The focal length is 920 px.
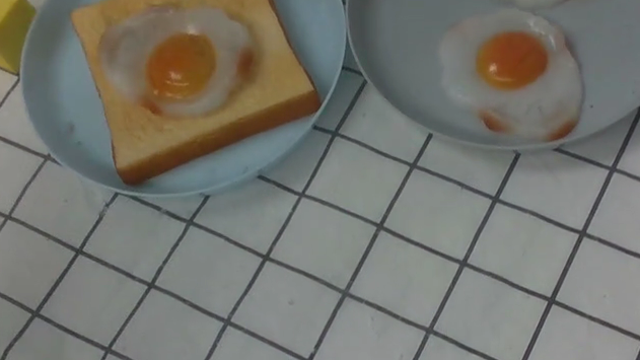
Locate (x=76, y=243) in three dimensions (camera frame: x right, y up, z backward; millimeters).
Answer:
(-132, -35, -507)

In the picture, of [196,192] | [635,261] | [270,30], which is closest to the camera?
[635,261]

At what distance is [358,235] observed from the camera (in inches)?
18.94

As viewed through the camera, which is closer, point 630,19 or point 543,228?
point 543,228

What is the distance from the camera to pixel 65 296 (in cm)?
49.3

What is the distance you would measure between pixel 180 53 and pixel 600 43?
0.231 meters

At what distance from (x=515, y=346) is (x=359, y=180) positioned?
0.124m

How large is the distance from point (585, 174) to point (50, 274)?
290 mm

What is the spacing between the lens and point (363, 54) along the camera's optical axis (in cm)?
51.7

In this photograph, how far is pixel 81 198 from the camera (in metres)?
0.520

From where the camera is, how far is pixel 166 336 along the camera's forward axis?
47.3 centimetres

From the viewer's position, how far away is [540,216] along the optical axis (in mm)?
470

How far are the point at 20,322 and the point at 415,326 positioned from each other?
209 millimetres

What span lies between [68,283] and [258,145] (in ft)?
0.413

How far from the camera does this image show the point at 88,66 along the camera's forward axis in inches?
21.75

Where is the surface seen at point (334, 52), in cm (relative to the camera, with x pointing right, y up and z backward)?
(0.8, 7.1, -52.6)

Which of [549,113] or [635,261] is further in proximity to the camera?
[549,113]

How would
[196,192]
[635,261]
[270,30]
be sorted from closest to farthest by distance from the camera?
1. [635,261]
2. [196,192]
3. [270,30]

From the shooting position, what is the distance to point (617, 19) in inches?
20.24

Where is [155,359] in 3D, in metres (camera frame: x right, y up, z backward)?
(-0.084, -0.092, -0.468)

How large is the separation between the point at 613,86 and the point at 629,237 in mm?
87

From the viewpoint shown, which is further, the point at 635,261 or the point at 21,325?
the point at 21,325

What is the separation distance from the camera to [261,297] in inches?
18.66
